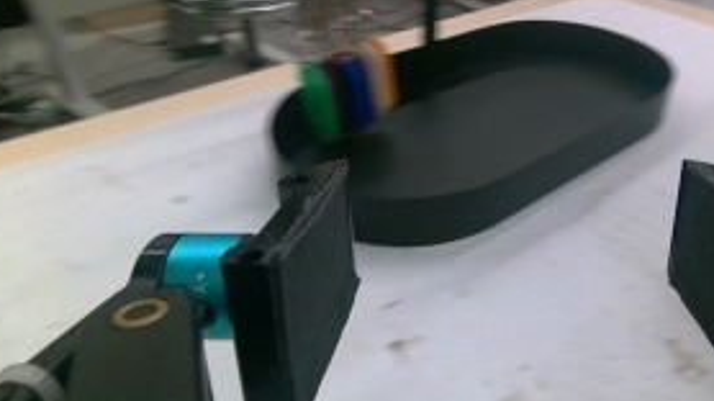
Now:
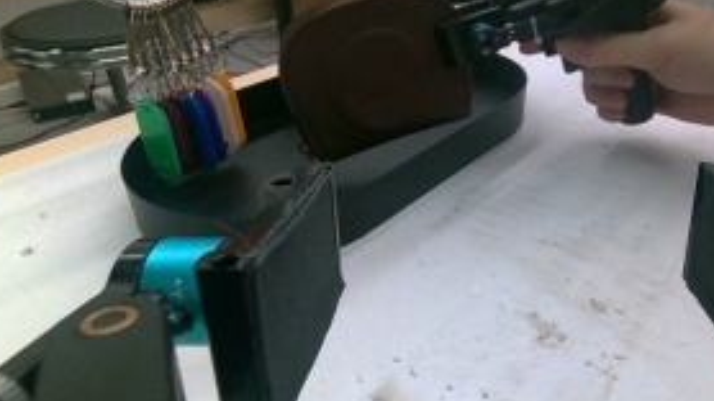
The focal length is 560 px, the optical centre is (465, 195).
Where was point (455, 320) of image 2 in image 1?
[586, 333]
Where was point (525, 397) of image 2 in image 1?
out of view
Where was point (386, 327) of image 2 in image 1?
[514, 330]
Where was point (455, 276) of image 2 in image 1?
[587, 284]
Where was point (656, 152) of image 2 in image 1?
out of view
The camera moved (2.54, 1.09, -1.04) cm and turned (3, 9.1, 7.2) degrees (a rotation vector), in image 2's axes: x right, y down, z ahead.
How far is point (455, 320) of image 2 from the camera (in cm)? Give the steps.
Match in image 1: (586, 333)
Lens distortion: small
Corrected for the turn = (586, 333) rotated by (-3, -9.1, -7.2) degrees = (514, 350)
Disparity in x = 514 - 455 = 59 px
Pixels from centre = 514 - 465 = 49 px
Depth = (focal length * move right - pixels from centre * move ahead) / disparity = (560 * 2.54 - 49 * (-1.04)) / 59 = (1422.4 - (-50.96)) / 59 = 1473.36 / 59 = 25.0 cm
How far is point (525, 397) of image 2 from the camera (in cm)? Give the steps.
Match in image 1: out of view, so can't triangulate
Depth ≈ 21.5 cm
